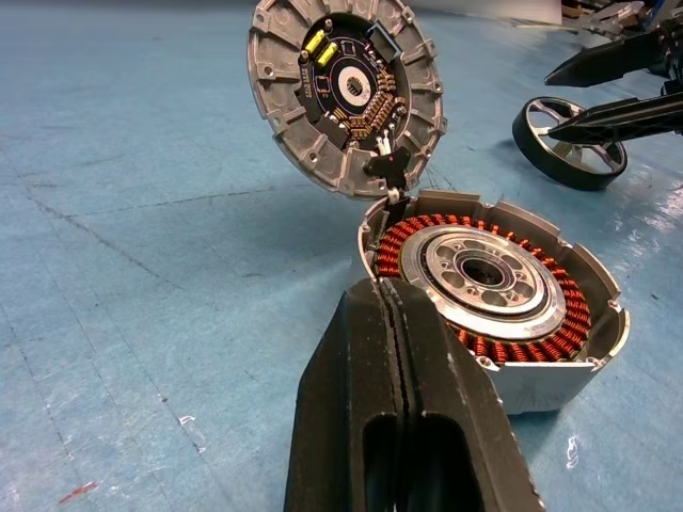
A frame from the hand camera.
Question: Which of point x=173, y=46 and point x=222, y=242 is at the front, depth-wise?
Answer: point x=222, y=242

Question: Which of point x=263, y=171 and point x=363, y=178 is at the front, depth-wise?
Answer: point x=363, y=178

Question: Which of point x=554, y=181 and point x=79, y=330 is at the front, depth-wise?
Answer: point x=79, y=330

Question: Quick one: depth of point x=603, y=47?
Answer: roughly 31.1 cm

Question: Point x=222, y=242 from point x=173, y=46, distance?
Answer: roughly 26.4 cm

